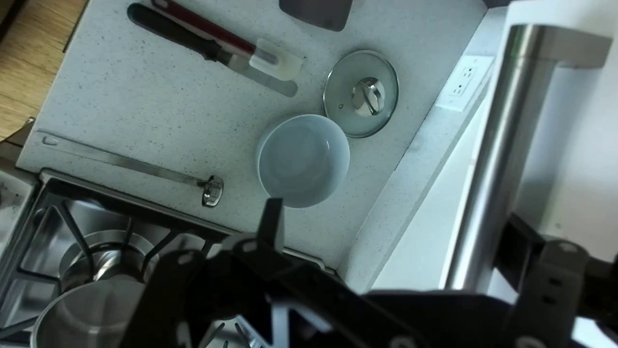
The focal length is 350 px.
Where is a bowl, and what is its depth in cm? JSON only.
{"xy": [303, 148], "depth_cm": 67.7}
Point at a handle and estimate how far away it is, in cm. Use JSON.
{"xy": [145, 16], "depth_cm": 49.9}
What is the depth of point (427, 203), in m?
0.711
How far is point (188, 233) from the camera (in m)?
0.613
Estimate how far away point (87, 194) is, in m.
0.539
